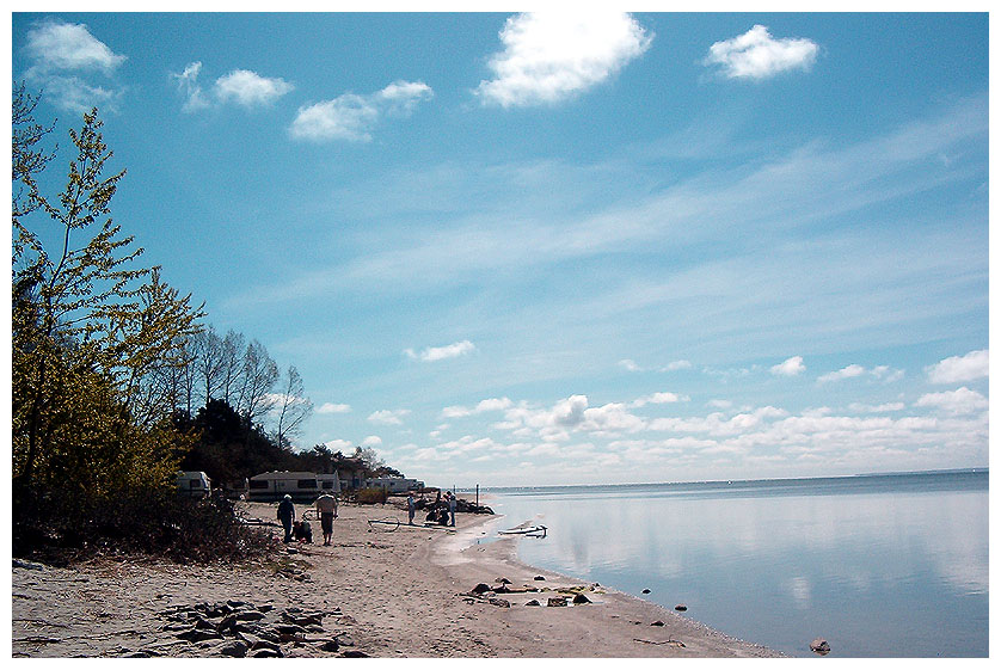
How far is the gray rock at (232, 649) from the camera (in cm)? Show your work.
Opposite edges: (219, 648), (250, 648)
True size ≈ 34.7 cm
Apparent size = 250 - 219 = 31 px
Focal length ≈ 810 px
Depth = focal length · true size / apparent size = 810 · 34.7 / 31 = 906.7 cm
